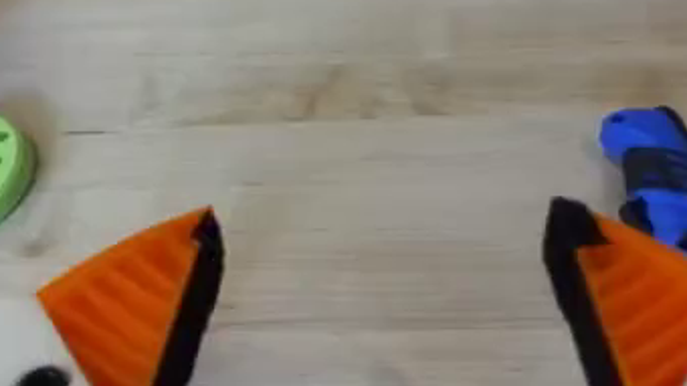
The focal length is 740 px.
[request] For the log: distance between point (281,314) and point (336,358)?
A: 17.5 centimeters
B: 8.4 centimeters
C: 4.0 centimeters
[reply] C
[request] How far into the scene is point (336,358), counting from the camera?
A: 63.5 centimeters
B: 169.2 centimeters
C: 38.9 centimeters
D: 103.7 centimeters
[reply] C
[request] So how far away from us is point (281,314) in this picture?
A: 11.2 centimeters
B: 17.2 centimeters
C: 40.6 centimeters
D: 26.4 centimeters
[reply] C
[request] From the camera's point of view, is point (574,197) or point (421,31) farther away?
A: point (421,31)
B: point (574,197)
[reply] A
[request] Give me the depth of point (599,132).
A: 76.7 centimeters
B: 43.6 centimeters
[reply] B
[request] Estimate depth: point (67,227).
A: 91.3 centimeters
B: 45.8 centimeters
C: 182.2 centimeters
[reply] B
